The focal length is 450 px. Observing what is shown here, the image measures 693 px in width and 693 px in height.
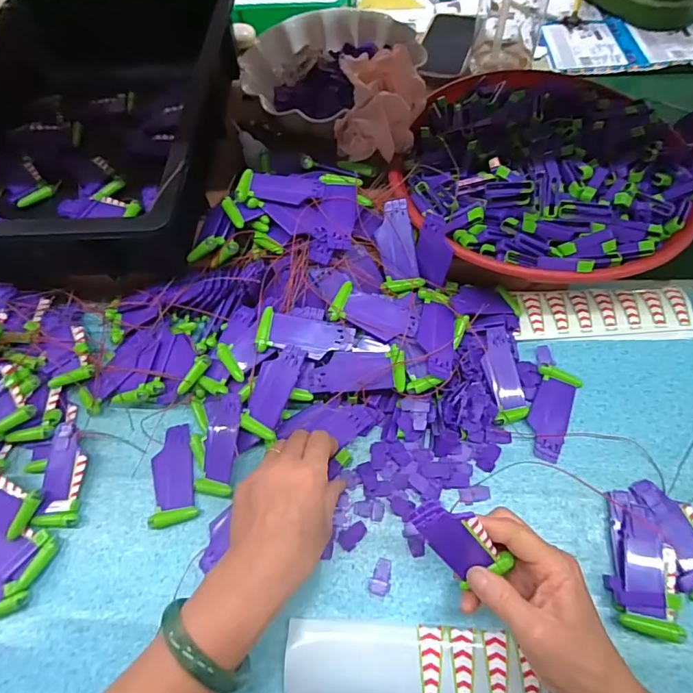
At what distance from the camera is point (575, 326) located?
1.530 feet

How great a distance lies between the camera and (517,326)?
1.528ft

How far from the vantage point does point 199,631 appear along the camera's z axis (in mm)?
303

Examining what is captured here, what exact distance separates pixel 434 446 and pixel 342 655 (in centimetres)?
18.1

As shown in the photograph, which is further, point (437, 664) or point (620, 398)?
point (620, 398)

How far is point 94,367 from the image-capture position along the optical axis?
47.8cm

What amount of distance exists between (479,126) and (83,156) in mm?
480

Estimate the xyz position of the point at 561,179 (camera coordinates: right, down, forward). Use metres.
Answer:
(0.216, -0.169, 0.443)

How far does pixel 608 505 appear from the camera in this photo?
1.291ft

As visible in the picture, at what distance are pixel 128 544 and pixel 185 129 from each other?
39.0 centimetres

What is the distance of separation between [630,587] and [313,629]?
0.820 feet

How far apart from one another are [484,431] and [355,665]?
0.216m

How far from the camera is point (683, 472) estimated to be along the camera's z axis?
1.317 ft

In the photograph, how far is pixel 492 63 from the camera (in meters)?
0.587

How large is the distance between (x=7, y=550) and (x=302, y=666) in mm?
278

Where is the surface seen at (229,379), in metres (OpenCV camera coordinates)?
(-0.112, 0.031, 0.441)

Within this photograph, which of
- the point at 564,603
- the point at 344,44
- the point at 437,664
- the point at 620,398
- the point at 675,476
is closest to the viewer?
the point at 564,603

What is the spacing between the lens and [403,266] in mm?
448

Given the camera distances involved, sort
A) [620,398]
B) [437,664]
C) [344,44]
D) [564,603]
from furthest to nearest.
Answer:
[344,44], [620,398], [437,664], [564,603]

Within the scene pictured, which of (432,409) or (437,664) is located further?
(432,409)

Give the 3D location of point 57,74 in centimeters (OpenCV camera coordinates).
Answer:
(-39.7, -37.5, 61.4)

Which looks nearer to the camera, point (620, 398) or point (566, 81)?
point (620, 398)

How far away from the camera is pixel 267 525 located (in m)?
0.331
